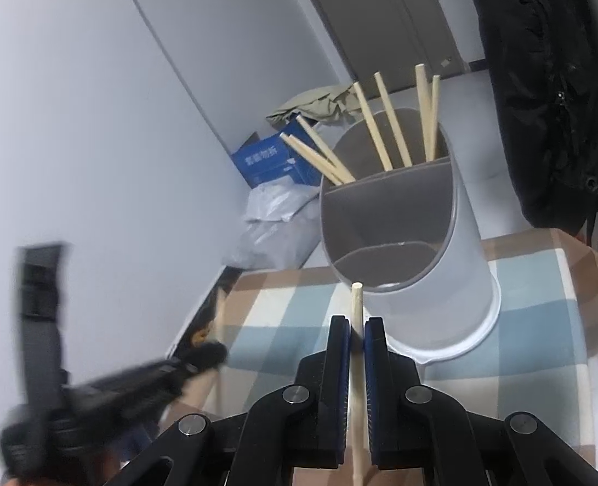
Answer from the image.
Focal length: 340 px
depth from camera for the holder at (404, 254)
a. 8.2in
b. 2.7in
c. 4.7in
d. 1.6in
a
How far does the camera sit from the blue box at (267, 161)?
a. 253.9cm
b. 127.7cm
b
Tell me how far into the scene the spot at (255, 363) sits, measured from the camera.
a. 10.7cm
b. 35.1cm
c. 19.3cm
b
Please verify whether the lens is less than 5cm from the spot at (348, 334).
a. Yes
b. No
b
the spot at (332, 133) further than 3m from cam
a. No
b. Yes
a
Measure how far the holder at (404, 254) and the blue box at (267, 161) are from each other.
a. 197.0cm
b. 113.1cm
b
